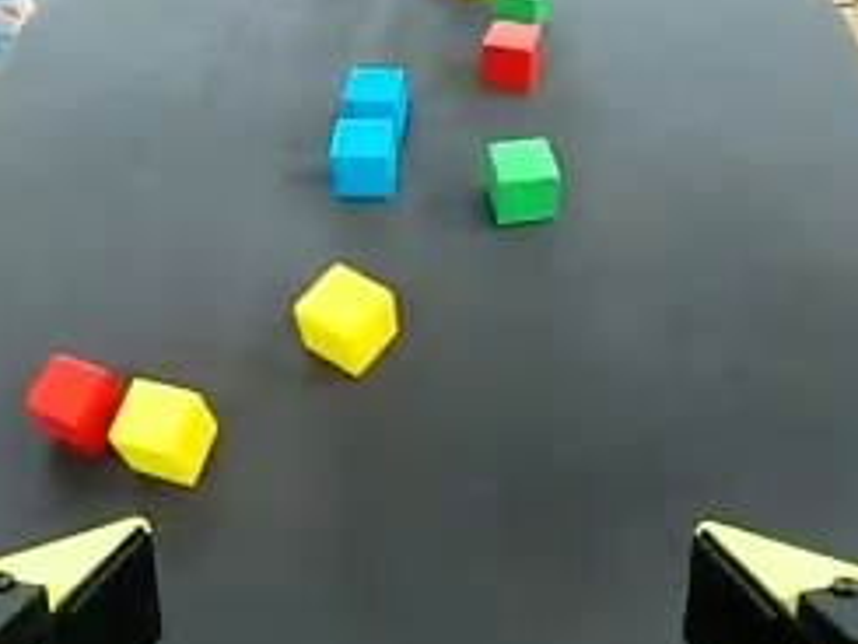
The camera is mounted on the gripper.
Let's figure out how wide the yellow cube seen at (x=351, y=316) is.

4.0 cm

